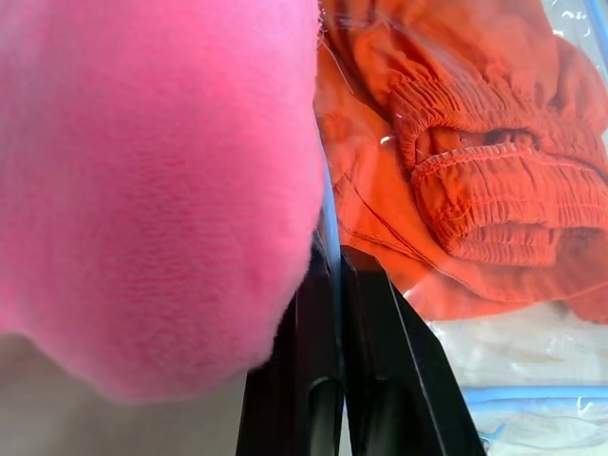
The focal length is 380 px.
Of pixel <539, 409> and pixel <332, 437>, the camera is closer to pixel <332, 437>.
Of pixel <236, 60> and pixel <437, 63>, the camera is closer to pixel <236, 60>.
Of pixel <533, 346> and pixel <238, 63>, the camera is closer to pixel <238, 63>.
From where the picture was taken, pixel <423, 107> is about 123 mm away.
